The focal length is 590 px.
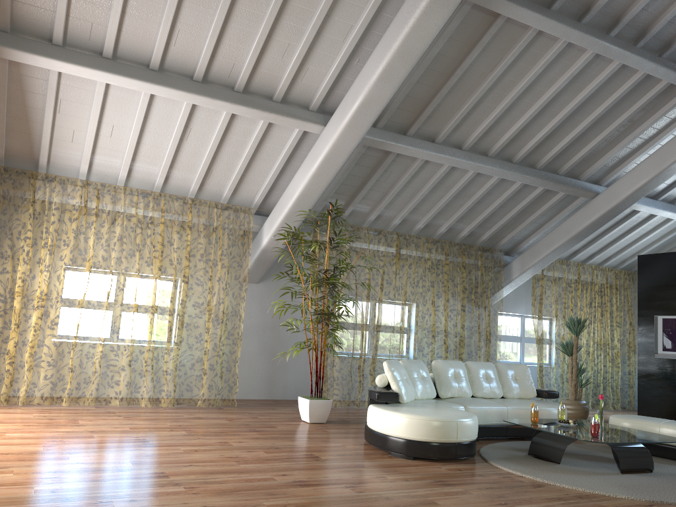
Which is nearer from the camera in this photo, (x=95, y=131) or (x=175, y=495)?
(x=175, y=495)

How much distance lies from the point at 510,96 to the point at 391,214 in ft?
8.23

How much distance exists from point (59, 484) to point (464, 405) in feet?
13.0

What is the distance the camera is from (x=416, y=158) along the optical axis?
7523 millimetres

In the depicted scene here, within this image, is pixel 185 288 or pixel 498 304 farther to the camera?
pixel 185 288

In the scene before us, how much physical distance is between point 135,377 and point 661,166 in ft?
35.7

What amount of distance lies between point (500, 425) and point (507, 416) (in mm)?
130

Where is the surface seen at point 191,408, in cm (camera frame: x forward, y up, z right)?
(699, -186, -175)

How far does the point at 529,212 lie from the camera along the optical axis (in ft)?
29.7

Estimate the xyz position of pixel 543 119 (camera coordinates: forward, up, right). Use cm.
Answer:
(724, 165, 254)

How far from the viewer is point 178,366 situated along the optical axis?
12.3 metres

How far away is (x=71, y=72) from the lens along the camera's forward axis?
5.36 meters

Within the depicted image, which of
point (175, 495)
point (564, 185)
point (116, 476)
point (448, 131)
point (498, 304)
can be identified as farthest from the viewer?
point (498, 304)

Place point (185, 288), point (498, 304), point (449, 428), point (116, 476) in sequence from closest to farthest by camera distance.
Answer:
1. point (116, 476)
2. point (449, 428)
3. point (498, 304)
4. point (185, 288)

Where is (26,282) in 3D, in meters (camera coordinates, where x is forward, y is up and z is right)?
(13.51, -0.66, -7.20)

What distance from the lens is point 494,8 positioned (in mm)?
5416

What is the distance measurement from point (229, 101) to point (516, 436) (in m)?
4.66

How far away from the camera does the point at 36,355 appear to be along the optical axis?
524 inches

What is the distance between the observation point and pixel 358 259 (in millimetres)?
13233

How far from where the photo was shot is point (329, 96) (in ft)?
21.0

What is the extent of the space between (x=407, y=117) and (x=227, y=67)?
7.14 ft

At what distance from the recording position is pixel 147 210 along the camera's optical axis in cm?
1355

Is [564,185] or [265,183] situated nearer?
[265,183]
